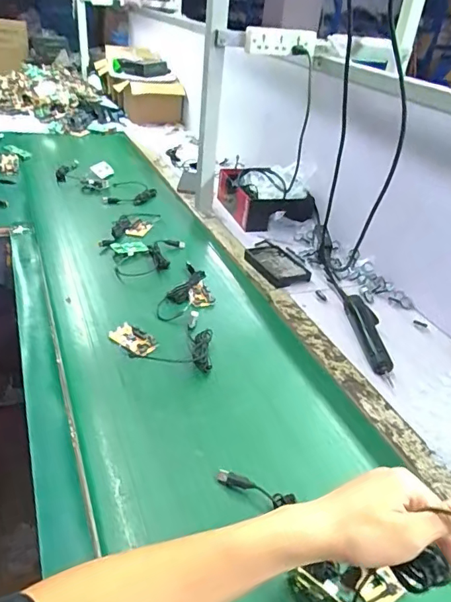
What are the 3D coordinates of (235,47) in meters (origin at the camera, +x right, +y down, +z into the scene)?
(0.023, -0.615, 1.130)

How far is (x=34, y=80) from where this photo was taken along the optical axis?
230.8 cm

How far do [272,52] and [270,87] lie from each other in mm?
119

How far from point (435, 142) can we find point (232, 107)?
61.8 centimetres

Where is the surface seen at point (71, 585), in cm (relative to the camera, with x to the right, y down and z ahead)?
(-11.5, 21.2, 34.6)

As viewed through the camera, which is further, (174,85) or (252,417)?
(174,85)

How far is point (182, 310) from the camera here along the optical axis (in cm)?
89.3

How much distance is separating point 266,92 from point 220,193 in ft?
1.045

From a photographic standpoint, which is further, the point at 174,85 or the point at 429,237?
the point at 174,85

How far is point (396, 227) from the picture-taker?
104.5 centimetres

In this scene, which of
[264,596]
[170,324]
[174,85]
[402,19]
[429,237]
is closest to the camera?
[264,596]

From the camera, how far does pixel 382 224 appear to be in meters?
1.061

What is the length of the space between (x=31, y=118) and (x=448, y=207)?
6.229 ft

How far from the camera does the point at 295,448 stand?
0.666 meters

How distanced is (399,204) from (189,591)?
88.8cm

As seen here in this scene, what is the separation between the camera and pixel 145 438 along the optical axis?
62.6cm

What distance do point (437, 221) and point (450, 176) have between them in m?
0.103

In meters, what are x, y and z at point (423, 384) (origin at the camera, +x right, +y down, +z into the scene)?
(0.335, 0.141, 0.785)

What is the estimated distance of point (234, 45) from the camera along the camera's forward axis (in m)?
1.135

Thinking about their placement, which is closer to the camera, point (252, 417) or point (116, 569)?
point (116, 569)

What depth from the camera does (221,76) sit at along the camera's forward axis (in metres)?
1.163

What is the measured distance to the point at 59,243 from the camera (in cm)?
109.7

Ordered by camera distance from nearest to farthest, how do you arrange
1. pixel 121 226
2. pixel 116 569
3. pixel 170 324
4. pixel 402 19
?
pixel 116 569 < pixel 170 324 < pixel 121 226 < pixel 402 19
